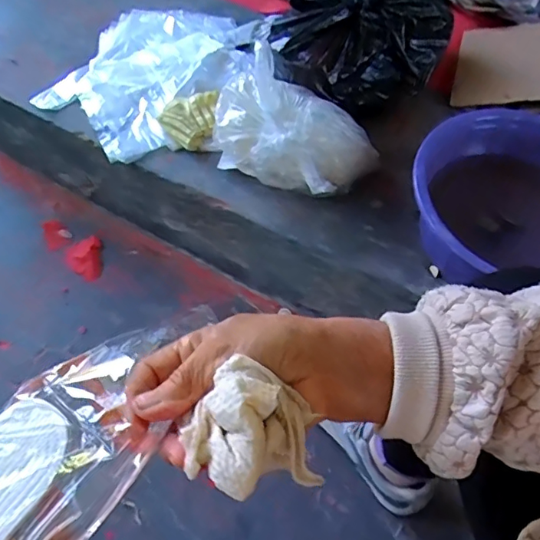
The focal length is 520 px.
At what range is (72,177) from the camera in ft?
2.898

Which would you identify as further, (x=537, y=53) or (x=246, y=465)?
(x=537, y=53)

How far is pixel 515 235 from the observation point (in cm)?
69.0

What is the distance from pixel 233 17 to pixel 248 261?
47.2 centimetres

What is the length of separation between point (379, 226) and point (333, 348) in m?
0.476

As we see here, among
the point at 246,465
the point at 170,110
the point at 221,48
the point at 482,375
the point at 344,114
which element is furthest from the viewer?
the point at 221,48

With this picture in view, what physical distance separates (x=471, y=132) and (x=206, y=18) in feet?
1.683

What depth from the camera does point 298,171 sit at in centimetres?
68.5

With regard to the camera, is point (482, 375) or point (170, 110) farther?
point (170, 110)

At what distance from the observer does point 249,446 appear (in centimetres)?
23.1

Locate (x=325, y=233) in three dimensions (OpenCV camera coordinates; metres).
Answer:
(0.076, -0.050, 0.706)

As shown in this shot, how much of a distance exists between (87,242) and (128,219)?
7.8 cm

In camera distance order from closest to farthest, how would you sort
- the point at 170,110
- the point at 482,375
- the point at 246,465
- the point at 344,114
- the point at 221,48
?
the point at 246,465
the point at 482,375
the point at 344,114
the point at 170,110
the point at 221,48

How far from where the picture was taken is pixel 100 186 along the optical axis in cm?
85.1

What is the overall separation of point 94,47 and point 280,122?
0.426 meters

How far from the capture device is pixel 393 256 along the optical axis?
693 millimetres

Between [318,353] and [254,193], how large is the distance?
483mm

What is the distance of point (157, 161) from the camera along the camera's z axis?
76.0 centimetres

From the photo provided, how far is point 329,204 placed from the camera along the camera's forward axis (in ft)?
2.399

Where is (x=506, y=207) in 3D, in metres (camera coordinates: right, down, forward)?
(0.319, -0.084, 0.697)

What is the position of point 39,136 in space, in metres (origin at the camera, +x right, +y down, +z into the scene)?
(-0.373, -0.217, 0.836)

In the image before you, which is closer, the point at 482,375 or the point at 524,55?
the point at 482,375

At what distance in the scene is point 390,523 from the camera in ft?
2.245
